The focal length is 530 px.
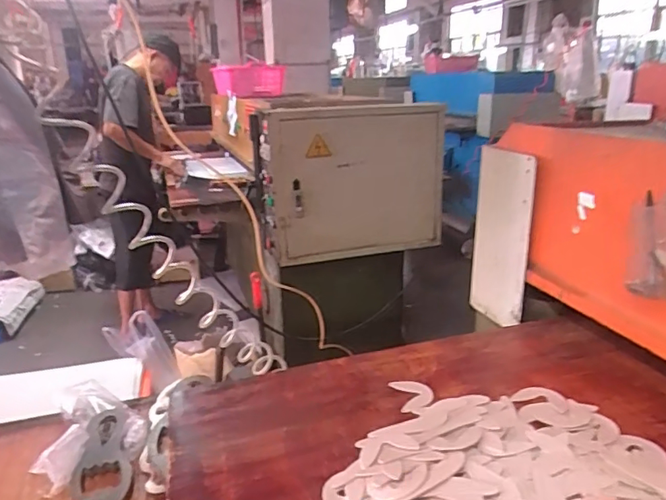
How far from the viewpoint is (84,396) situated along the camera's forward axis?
1.082m

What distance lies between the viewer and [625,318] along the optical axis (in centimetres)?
74.3

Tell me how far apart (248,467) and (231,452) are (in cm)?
4.0

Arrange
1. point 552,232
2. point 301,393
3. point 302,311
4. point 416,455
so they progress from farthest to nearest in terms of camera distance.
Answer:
point 302,311
point 552,232
point 301,393
point 416,455

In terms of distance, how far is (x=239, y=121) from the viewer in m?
2.589

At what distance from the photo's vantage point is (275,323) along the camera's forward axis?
81.16 inches

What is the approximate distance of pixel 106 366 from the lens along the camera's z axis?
2073mm

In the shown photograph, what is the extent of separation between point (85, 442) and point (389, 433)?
601 millimetres

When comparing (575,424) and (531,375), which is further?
(531,375)

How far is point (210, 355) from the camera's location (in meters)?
2.280

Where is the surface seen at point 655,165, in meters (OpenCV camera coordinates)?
(0.431, -0.113, 0.705)

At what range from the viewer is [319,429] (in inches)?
27.57

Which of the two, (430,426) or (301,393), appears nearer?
(430,426)

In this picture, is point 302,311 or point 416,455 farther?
point 302,311

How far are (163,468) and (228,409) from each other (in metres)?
0.209

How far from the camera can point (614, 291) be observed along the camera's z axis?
755mm

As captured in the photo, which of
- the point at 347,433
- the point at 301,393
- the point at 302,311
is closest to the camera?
the point at 347,433

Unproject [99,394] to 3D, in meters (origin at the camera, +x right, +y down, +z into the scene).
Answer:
(-0.483, 0.299, 1.092)

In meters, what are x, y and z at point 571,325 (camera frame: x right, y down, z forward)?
(0.399, 0.126, 0.881)

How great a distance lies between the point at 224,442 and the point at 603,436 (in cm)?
47.0

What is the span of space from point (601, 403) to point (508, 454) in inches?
8.08

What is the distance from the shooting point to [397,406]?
2.395 ft

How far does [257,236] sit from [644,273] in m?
1.405
